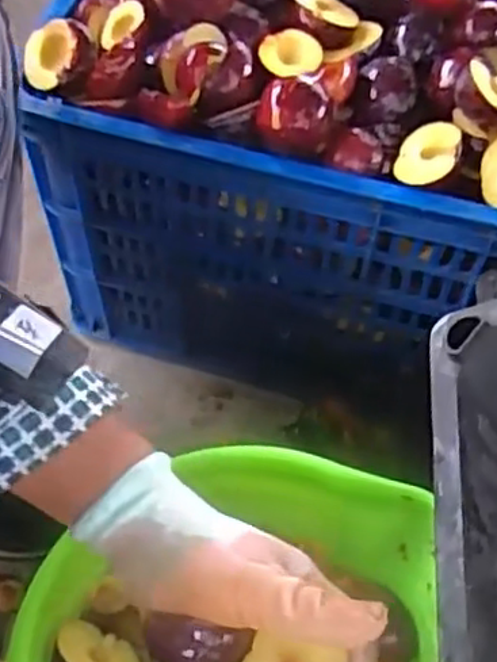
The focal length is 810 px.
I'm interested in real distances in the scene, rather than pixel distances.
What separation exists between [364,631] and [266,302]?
452 millimetres

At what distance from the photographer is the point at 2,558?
28.22 inches

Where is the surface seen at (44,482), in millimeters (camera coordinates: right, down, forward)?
(-100, 74, 387)

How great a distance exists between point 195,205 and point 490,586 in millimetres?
406

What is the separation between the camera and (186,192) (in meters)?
0.67

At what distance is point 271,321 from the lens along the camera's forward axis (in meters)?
0.79

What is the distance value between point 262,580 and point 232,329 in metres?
0.49

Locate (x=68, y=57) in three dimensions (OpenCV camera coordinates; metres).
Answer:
(-0.138, -0.205, 0.642)

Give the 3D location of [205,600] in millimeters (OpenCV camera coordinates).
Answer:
(-20, 122, 354)

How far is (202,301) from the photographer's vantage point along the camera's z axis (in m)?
0.80

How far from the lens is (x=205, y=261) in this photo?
743 millimetres

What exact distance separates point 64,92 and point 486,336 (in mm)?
385

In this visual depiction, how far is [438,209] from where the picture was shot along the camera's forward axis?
591mm

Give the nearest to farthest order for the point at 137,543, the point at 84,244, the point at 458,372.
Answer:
the point at 137,543 → the point at 458,372 → the point at 84,244

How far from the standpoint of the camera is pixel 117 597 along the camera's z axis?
0.52m

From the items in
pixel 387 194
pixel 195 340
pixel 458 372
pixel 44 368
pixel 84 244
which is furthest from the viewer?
pixel 195 340

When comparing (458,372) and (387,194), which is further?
(387,194)

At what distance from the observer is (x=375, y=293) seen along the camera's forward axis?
69.1cm

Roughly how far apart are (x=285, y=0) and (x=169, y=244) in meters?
0.22

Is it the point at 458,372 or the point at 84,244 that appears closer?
the point at 458,372

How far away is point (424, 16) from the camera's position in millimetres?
654

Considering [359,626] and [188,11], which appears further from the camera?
[188,11]

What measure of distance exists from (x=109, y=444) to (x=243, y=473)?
0.549 ft
